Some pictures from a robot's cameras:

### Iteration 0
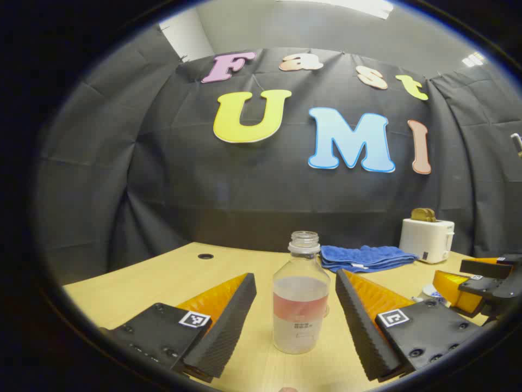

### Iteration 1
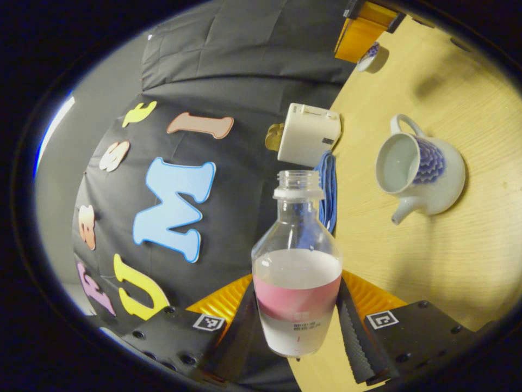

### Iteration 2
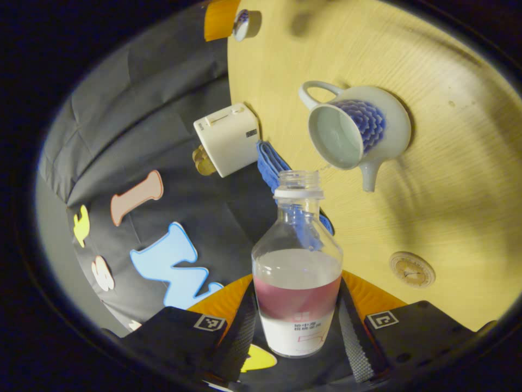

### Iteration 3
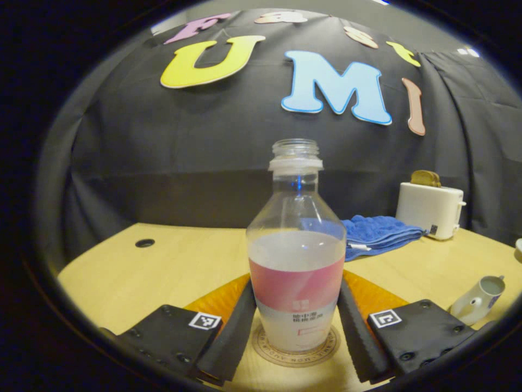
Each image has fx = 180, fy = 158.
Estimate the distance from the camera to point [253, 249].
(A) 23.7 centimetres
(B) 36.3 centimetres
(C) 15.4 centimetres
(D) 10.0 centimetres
D
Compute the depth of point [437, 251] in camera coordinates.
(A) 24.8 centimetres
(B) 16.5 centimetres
A
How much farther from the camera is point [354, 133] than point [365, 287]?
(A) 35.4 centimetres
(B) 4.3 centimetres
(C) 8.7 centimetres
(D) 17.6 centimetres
A
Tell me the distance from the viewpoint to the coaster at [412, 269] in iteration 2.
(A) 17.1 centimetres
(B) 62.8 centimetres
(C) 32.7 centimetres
A
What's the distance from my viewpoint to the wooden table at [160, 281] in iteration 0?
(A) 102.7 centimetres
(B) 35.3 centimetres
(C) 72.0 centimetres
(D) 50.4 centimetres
B
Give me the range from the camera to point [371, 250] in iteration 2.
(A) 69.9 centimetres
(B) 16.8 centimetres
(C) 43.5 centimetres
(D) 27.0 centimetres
D
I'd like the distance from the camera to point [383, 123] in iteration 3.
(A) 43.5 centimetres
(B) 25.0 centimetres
A
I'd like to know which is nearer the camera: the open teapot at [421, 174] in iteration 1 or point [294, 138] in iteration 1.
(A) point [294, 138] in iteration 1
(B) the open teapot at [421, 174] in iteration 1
B
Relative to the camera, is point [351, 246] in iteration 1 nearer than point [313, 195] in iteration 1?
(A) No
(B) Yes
A
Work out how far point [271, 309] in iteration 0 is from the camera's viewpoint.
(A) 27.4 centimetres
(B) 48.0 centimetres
A
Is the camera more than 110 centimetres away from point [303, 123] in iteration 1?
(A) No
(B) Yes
A
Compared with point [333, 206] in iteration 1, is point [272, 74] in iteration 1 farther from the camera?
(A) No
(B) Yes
B
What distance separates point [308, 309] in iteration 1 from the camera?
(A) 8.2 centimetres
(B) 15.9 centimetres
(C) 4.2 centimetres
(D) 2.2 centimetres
A
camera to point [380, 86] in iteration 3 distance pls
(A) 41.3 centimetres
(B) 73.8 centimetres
A
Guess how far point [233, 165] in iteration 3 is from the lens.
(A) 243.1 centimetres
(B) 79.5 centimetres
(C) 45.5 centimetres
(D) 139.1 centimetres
C
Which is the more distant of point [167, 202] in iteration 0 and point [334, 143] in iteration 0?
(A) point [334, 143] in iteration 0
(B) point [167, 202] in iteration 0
B
